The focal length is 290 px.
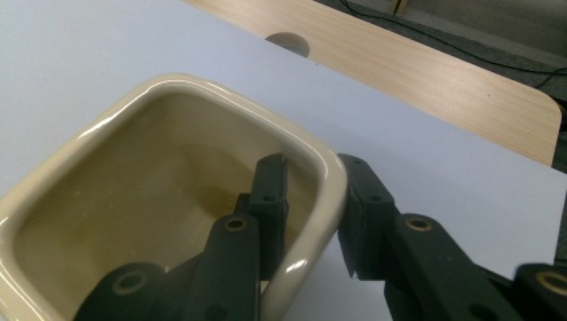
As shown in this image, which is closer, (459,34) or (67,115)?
(67,115)

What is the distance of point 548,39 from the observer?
1218 mm

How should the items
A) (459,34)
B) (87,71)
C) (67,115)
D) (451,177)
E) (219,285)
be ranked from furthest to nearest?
(459,34), (87,71), (67,115), (451,177), (219,285)

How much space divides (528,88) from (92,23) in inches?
16.33

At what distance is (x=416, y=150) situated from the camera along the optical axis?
8.31 inches

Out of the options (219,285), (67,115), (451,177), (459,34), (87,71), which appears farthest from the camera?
(459,34)

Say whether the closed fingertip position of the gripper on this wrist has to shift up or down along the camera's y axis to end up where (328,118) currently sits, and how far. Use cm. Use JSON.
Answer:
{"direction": "up", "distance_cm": 4.1}

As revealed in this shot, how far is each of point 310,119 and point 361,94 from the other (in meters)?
0.050

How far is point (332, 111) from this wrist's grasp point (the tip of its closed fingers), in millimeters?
128

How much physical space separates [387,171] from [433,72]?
0.138 metres

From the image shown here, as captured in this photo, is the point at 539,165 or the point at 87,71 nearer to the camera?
the point at 539,165

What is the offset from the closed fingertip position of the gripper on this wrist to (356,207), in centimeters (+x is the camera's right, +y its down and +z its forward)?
(1.1, 0.4, -3.4)

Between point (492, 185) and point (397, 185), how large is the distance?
66 millimetres

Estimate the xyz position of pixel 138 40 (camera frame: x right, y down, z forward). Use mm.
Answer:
(-131, -110, 263)

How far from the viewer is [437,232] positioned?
6.8 centimetres

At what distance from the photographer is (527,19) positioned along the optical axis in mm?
1271

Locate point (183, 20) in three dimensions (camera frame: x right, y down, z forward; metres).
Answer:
(-0.094, -0.135, 0.277)

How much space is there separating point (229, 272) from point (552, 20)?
1.809 m

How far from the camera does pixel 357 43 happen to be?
0.294 m

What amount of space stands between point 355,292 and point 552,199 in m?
0.150

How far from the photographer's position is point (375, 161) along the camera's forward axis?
8.13 inches

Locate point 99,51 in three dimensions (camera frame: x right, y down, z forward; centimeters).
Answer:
(-16.3, -9.8, 25.7)

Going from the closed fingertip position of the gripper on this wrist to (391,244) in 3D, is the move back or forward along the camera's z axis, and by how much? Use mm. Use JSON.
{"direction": "back", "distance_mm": 42}

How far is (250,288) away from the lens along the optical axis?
52mm

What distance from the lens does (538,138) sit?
0.243m

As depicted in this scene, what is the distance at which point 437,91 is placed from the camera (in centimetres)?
26.6

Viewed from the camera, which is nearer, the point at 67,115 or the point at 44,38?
the point at 67,115
